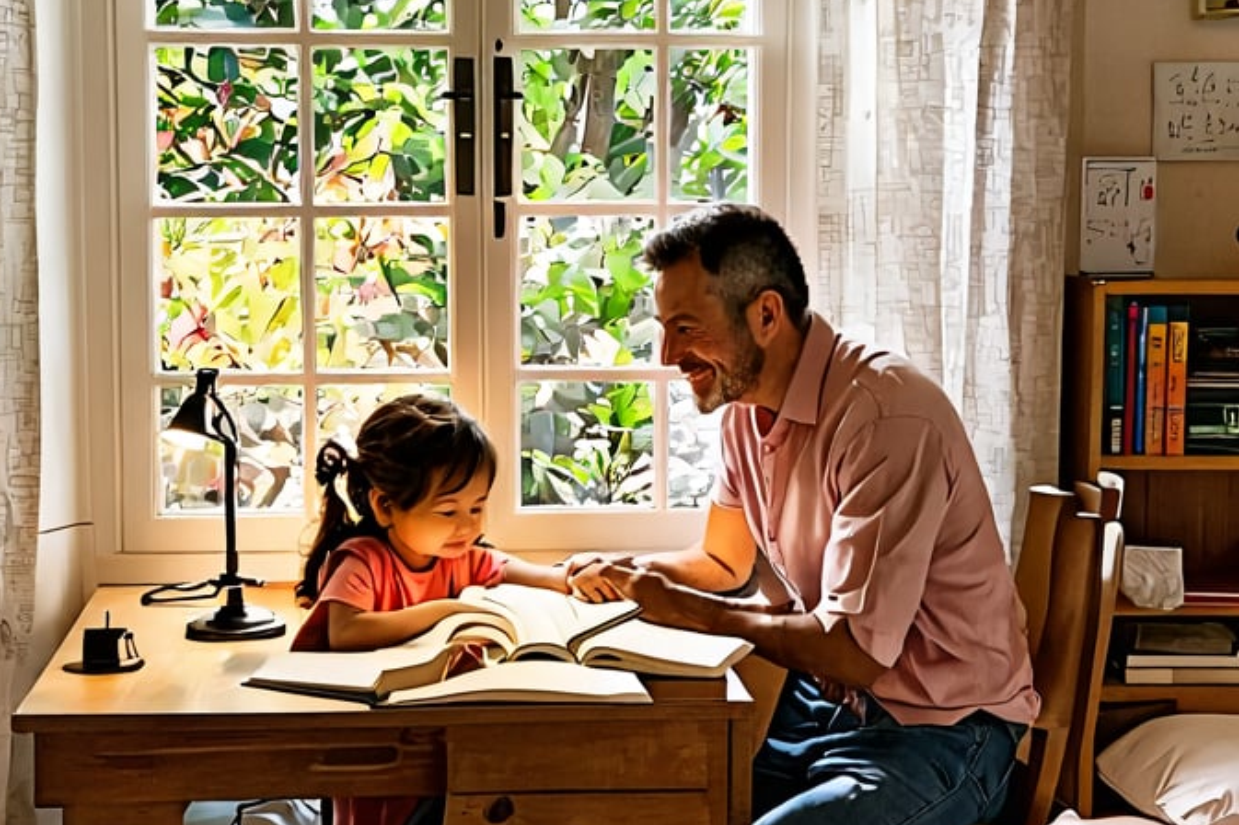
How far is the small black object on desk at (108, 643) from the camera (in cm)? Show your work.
Edges: (64, 663), (144, 663)
True size: about 10.1 cm
Size in the image = 144 - 64 = 80 px
Focal length: about 2020 px
Distance = focal length * true size / size in the image = 2020 * 10.1 / 80 = 255.0 cm
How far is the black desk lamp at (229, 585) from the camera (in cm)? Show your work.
Edges: (197, 369), (264, 640)
True size: about 39.0 cm
Size in the image = sqrt((264 - 197)^2 + (640 - 369)^2) = 279 px
Distance = focal length * true size / size in the image = 2020 * 39.0 / 279 = 282.4 cm
